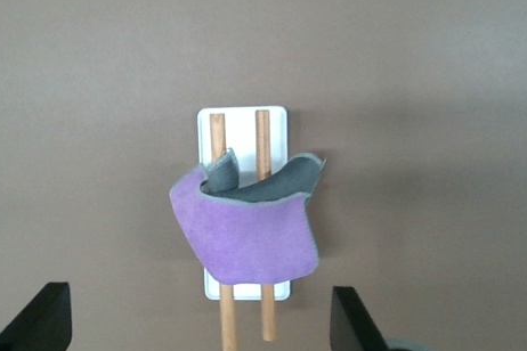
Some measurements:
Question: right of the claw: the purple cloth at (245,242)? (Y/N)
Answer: Y

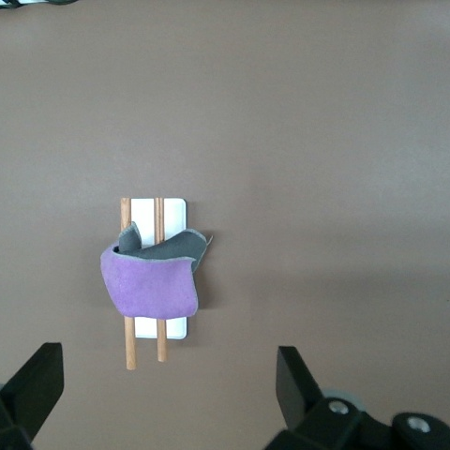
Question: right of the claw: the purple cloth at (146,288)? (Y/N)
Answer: N

